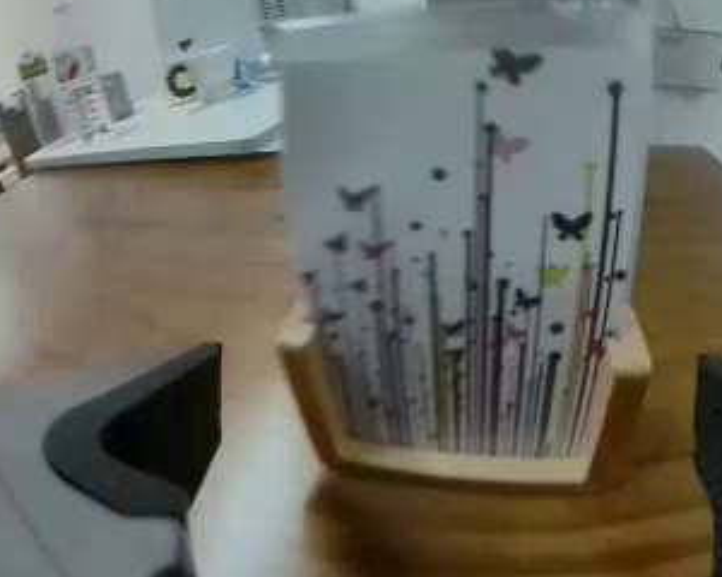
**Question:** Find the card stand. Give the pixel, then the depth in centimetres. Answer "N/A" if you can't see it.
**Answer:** x=463, y=407, 11.9 cm

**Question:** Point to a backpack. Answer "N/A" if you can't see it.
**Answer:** N/A

